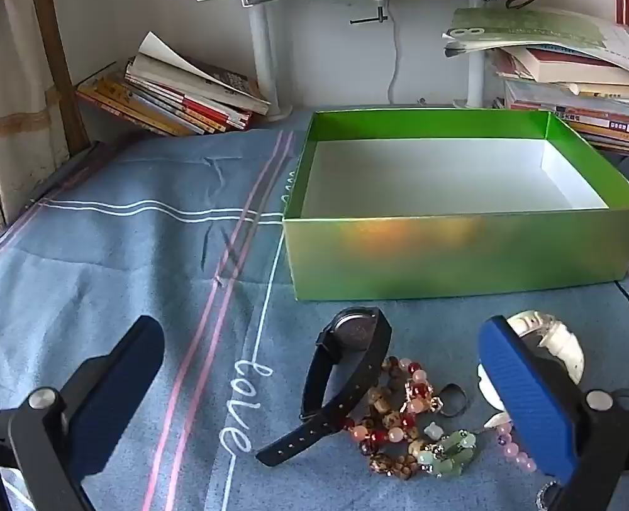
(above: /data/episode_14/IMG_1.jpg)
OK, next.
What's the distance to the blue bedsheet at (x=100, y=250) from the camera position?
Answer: ~35.8 centimeters
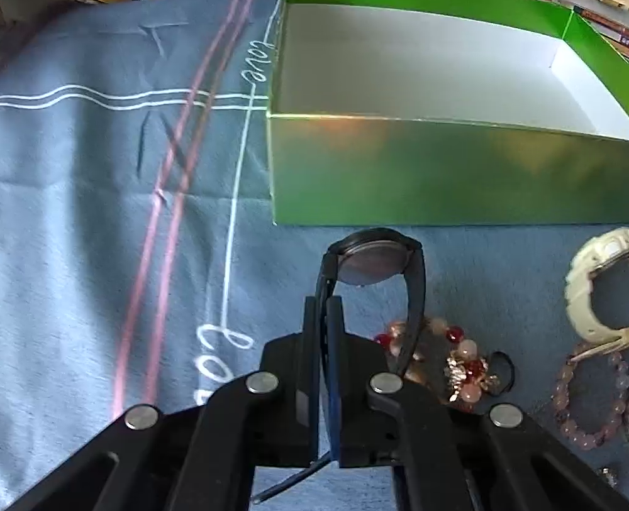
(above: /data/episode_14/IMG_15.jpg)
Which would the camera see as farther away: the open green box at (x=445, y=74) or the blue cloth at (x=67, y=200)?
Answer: the open green box
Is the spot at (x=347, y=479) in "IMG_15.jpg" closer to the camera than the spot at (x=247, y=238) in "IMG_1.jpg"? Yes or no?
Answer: yes
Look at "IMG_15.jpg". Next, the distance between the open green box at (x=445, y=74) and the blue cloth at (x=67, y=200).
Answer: ~30.1 centimeters
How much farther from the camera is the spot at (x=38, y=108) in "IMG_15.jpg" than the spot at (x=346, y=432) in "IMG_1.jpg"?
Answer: 5.0 centimeters
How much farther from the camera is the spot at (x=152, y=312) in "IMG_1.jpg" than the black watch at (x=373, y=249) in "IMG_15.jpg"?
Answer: 14.6 centimeters
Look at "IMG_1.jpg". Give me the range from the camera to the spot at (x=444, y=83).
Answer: ~61.5 centimeters
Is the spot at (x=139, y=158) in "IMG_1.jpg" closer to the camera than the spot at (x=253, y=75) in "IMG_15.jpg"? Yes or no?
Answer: no
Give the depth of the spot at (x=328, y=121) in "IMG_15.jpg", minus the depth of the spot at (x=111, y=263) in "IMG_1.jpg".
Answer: -20.0 centimeters
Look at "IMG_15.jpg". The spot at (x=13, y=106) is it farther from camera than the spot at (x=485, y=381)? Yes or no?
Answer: yes
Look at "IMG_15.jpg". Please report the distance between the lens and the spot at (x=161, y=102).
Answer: ~25.5 centimeters
